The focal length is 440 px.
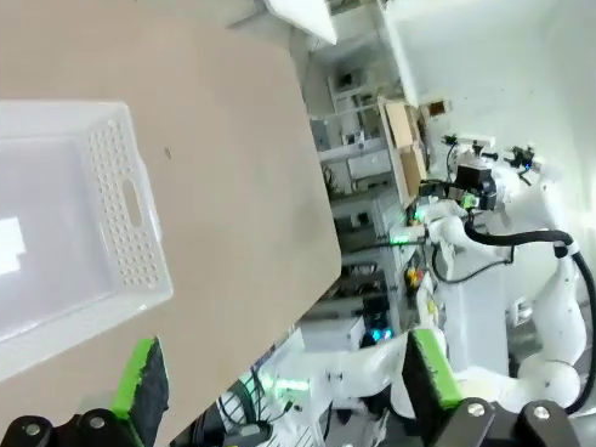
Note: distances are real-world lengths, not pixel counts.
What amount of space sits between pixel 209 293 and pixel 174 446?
30.0cm

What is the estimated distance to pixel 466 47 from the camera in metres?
4.59

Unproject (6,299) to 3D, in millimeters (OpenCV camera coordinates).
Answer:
(-298, 81, 379)

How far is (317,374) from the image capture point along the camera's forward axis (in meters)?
1.00

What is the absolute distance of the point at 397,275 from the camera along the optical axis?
2.52 metres

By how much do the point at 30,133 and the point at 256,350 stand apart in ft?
1.88

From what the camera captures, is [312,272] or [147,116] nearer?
[147,116]

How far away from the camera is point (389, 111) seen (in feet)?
7.21

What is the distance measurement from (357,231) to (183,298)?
84.21 inches

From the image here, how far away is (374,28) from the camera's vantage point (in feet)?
13.46

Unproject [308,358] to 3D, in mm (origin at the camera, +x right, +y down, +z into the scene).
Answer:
(30, 328, 1036)

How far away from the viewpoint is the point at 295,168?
3.966ft

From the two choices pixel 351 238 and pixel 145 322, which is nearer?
pixel 145 322

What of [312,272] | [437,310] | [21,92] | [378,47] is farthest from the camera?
[378,47]

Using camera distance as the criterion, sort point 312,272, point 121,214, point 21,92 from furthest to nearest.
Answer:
point 312,272
point 121,214
point 21,92

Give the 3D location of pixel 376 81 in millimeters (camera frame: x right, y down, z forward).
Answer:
(844, -1475, 4417)

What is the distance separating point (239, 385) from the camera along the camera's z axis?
0.89m

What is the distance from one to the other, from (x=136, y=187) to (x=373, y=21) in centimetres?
416.8

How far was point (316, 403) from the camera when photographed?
1.01 metres

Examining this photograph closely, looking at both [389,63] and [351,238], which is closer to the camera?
[351,238]

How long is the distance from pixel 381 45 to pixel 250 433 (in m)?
4.18

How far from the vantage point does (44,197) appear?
0.45 metres

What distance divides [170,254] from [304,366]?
0.53 meters
